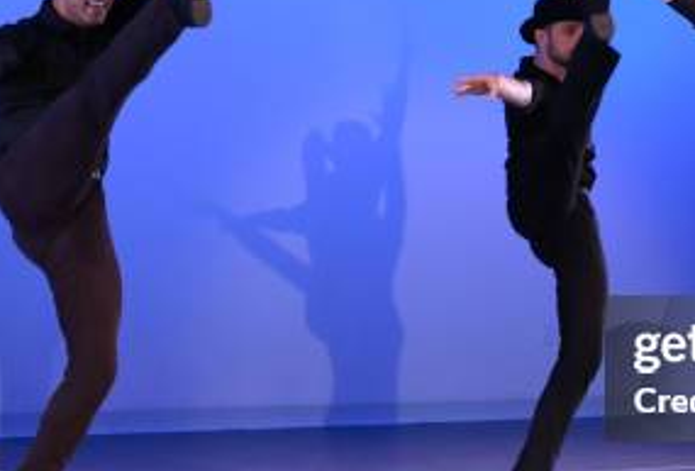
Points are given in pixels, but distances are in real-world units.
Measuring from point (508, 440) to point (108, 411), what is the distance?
157 centimetres

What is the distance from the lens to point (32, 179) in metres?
4.37

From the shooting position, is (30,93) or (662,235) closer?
(30,93)

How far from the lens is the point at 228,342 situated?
7.77 metres

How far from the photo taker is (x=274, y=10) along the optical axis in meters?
7.83

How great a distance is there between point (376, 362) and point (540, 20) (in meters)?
3.08

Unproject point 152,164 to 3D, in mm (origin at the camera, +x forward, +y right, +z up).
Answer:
(7544, -754, 275)

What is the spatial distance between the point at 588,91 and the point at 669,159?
3.99 metres

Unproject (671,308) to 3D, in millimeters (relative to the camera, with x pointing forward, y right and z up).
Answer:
(8914, 1507, -341)

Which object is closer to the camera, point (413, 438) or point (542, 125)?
point (542, 125)

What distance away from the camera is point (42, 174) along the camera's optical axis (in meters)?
4.36

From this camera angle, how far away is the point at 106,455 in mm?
6817

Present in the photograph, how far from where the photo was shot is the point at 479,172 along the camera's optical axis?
27.7 feet

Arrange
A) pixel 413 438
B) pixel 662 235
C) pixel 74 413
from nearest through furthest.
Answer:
pixel 74 413, pixel 413 438, pixel 662 235

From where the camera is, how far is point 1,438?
721cm

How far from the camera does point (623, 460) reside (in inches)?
278

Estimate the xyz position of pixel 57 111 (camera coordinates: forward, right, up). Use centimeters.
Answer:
(434, -64, 28)

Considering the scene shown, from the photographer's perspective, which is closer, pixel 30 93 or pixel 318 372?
pixel 30 93

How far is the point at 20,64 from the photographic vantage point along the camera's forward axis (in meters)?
4.52

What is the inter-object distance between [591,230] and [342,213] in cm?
287

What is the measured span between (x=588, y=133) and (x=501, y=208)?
3267 mm

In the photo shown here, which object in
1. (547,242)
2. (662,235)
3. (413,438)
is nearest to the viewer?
(547,242)

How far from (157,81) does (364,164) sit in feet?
3.40
